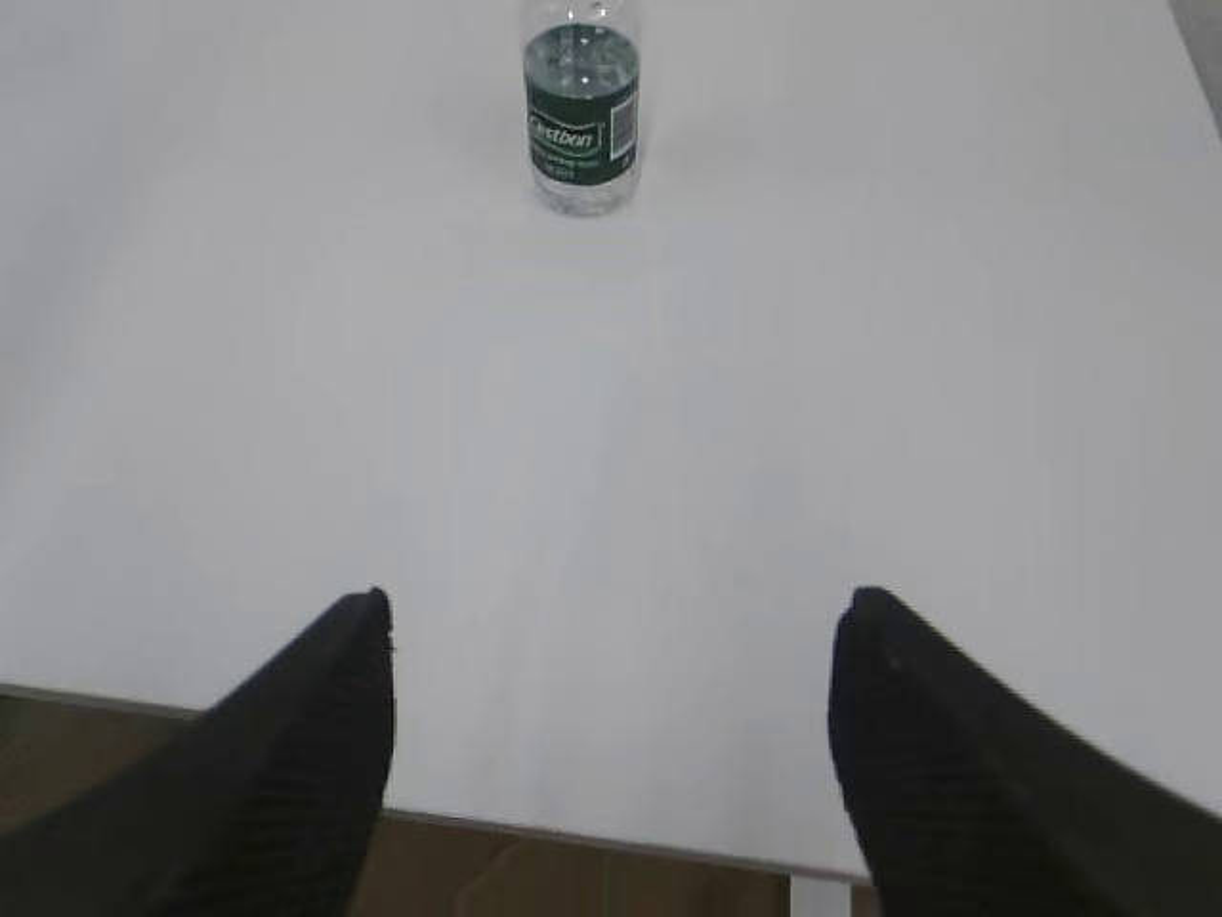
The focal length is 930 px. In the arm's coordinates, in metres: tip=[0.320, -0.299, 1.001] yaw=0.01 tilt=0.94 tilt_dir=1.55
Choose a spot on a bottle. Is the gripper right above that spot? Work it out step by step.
Bottle: pixel (577, 113)
Where the gripper would land: (565, 832)
Error right in the picture ≈ 0.001 m
Error up in the picture ≈ 0.313 m
Picture right, in the arm's axes = (cos(yaw), sin(yaw)) = (cos(0.01), sin(0.01)) = (1.000, 0.010)
Picture up, in the arm's axes = (-sin(yaw), cos(yaw)) = (-0.010, 1.000)
Move = error right * picture right + error up * picture up = 0.001 * (1.000, 0.010) + 0.313 * (-0.010, 1.000) = (-0.002, 0.313) m
Goal = tip + move = (0.320, -0.299) + (-0.002, 0.313) = (0.318, 0.014) m
Distance to move = sqrt((-0.002)^2 + 0.313^2) = 0.313 m
Lined up (within 0.02 m)? 0.313 >= 0.02, so no
